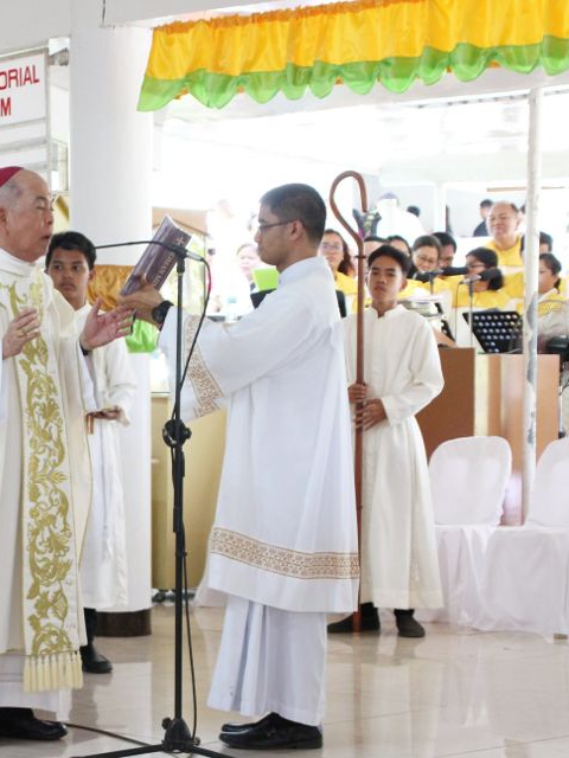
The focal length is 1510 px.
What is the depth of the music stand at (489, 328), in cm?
902.3
